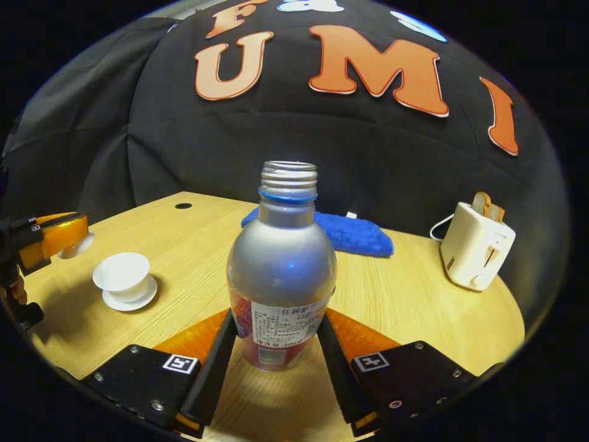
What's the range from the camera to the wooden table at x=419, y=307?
approx. 24.5 cm
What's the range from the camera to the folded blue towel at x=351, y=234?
approx. 43.3 cm
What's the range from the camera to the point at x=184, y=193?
approx. 62.7 cm
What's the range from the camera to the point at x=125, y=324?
approx. 13.9 cm
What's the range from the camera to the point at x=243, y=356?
approx. 14.0 cm
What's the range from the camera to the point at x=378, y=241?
approx. 40.9 cm
